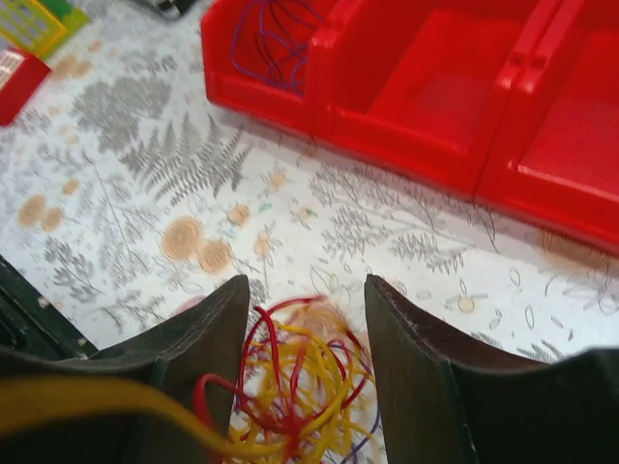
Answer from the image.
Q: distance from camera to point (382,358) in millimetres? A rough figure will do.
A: Close to 111 millimetres.
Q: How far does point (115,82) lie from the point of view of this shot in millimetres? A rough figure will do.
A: About 449 millimetres.
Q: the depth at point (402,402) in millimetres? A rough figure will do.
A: Approximately 88 millimetres.
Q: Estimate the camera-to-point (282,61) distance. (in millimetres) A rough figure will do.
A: Looks like 356 millimetres.
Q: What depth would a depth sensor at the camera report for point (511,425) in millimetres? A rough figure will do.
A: The depth is 47 millimetres.
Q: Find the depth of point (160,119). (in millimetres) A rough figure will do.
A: 395 millimetres or so.
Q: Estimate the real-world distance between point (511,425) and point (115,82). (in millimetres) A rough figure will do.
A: My estimate is 520 millimetres.
